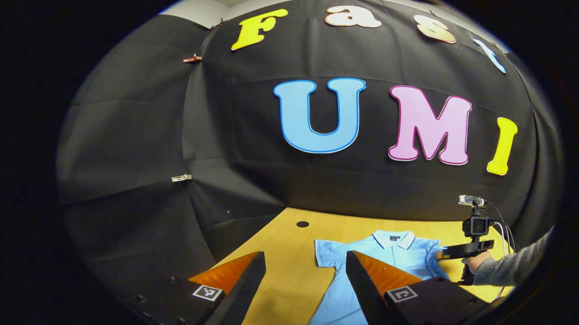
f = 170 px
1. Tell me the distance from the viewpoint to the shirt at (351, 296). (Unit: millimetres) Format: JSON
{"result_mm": 266}
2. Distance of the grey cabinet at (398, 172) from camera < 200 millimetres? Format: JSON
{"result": null}
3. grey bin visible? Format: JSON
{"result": false}
